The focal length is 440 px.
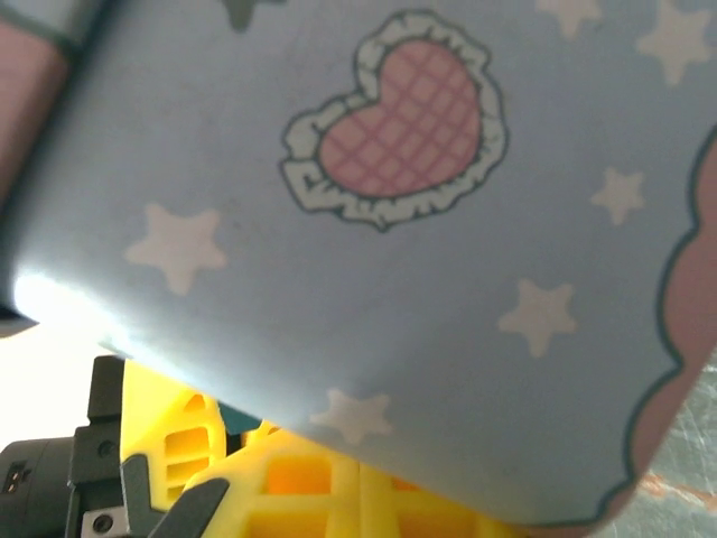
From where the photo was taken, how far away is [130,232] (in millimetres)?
47

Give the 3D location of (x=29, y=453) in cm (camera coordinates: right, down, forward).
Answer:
(-15.6, 8.8, 20.4)

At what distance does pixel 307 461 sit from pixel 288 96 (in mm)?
56

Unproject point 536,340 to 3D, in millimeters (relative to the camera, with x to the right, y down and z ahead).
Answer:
(19, 8, 47)

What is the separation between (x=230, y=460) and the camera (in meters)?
0.070

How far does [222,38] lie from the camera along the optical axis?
44 millimetres

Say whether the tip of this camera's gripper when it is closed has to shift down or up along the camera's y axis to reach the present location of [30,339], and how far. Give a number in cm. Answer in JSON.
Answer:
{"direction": "down", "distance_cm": 7.5}

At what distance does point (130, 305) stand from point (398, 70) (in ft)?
0.125

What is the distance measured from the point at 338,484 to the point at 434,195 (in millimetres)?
44

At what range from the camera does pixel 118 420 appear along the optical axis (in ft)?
0.514

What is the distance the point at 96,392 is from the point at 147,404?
7.0 centimetres

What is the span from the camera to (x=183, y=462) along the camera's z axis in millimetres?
114

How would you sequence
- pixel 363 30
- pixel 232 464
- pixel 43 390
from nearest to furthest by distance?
1. pixel 363 30
2. pixel 232 464
3. pixel 43 390

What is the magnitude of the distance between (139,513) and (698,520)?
0.147 m

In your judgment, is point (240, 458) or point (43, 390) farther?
point (43, 390)

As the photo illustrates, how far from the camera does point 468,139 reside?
46 millimetres

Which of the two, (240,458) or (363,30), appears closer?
(363,30)

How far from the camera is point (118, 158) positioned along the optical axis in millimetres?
46

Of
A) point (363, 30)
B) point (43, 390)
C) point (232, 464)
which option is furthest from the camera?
point (43, 390)

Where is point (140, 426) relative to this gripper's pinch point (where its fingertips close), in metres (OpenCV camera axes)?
(-0.055, 0.004, 0.013)

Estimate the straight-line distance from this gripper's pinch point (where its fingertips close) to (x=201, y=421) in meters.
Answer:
0.044

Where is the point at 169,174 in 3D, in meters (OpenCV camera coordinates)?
(-0.020, -0.010, 0.046)

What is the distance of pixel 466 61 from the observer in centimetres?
4.4

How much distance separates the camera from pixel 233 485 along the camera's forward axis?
6.3 centimetres

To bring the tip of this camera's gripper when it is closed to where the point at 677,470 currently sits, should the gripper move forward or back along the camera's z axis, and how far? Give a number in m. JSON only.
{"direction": "forward", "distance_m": 0.023}

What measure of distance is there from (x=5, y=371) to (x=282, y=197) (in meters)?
0.814

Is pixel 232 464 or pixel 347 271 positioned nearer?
pixel 347 271
